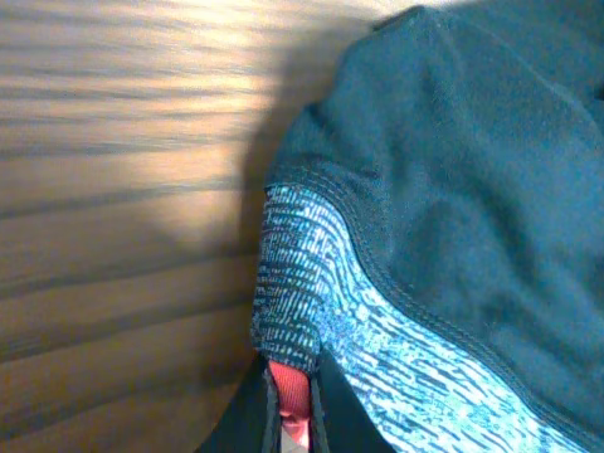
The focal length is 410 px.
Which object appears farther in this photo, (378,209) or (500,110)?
(500,110)

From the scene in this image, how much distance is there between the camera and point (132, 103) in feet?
0.33

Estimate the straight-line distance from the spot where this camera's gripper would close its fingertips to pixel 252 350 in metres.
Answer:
0.01

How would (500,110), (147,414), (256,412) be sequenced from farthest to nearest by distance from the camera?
(500,110) → (147,414) → (256,412)

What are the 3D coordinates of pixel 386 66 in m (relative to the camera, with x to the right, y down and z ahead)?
(0.030, -0.057, 0.145)

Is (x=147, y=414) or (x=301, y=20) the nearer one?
(x=147, y=414)

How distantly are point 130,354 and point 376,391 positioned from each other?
6.3 centimetres

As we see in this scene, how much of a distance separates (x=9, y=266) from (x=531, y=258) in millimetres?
162

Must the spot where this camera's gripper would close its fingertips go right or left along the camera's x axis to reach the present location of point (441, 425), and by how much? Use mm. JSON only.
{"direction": "right", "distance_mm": 42}

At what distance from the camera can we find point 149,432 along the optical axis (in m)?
0.08

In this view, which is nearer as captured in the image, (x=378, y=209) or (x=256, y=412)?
(x=256, y=412)

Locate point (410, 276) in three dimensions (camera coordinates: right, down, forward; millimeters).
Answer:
(33, 15, 125)

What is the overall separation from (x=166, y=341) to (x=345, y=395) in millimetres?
43

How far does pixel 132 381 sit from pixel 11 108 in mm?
63

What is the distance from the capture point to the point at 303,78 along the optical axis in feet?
0.43

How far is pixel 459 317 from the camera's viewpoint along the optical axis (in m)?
0.13

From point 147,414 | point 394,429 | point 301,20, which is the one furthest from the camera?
point 301,20

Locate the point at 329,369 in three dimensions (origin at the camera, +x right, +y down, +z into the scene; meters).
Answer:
(0.005, 0.028, 0.080)

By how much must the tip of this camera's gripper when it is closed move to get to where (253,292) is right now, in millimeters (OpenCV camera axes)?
(-10, -17, 10)

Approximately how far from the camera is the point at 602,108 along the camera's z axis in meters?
0.20

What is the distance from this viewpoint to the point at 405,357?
0.374ft

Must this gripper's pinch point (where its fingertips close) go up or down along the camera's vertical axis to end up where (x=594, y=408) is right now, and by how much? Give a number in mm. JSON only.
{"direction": "down", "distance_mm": 34}

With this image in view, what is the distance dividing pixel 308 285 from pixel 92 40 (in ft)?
0.26

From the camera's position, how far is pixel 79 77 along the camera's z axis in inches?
3.72

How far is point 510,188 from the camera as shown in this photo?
6.13 inches

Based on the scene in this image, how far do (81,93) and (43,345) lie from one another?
0.185 ft

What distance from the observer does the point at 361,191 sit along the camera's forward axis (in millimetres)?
123
